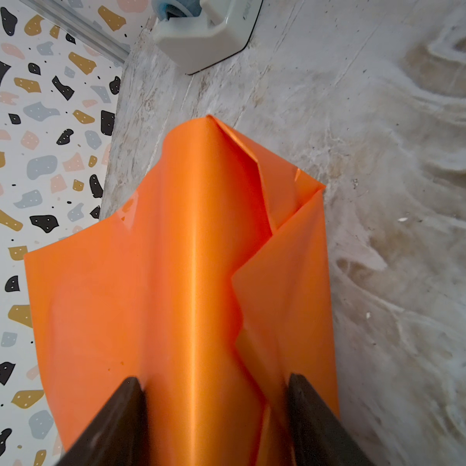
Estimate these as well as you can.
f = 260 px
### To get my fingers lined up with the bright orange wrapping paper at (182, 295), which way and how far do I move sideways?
Left: 10mm

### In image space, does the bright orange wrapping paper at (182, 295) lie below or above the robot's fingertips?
Above

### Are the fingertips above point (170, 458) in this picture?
Yes

